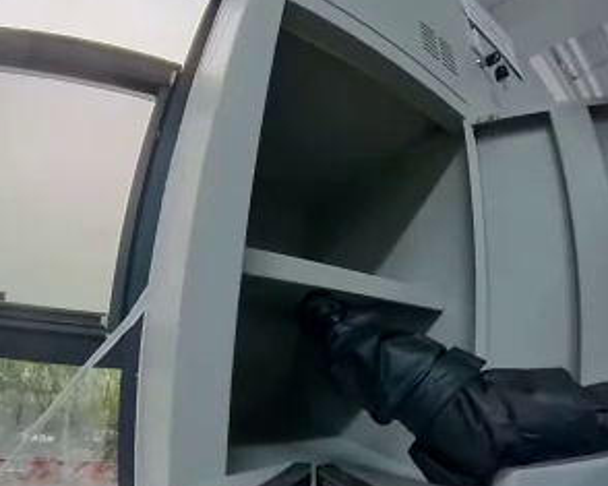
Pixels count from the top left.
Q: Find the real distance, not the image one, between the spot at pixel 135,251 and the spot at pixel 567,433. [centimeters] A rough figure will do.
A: Straight line: 89cm.
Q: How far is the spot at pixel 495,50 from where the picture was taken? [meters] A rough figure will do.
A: Depth: 0.54m.
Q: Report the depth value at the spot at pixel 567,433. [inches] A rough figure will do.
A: The camera is 4in from the spot at pixel 567,433.
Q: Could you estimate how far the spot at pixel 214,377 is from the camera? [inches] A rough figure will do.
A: Roughly 6in from the viewpoint.
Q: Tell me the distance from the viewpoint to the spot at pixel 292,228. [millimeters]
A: Roughly 673mm from the viewpoint.
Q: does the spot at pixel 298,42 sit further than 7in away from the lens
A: yes
